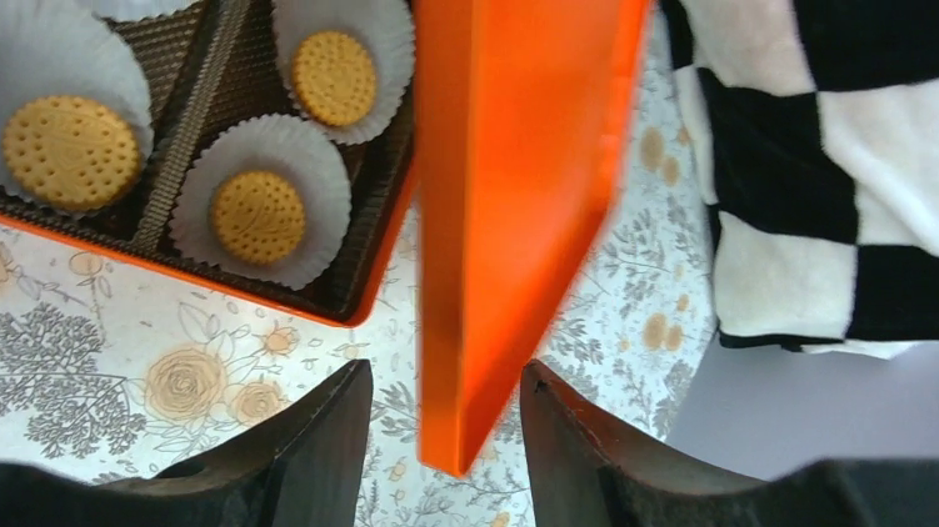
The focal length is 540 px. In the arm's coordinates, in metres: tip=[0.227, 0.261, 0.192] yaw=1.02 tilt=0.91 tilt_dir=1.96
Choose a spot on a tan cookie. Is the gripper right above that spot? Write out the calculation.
Tan cookie: at (71, 149)
Going straight down, the gripper lands at: (277, 304)
Error right in the picture ≈ -0.072 m
Error up in the picture ≈ 0.071 m
Picture right, in the arm's axes = (cos(yaw), sin(yaw)) = (cos(1.02), sin(1.02)) = (0.523, 0.852)
Picture up, in the arm's axes = (-sin(yaw), cos(yaw)) = (-0.852, 0.523)
Move = error right × picture right + error up × picture up = -0.072 × (0.523, 0.852) + 0.071 × (-0.852, 0.523) = (-0.098, -0.024) m
New position = tip + move = (0.227, 0.261) + (-0.098, -0.024) = (0.129, 0.237) m
Length of the move = √((-0.098)² + (-0.024)²) = 0.101 m
Lined up (within 0.02 m)? 0.101 ≥ 0.02, so no
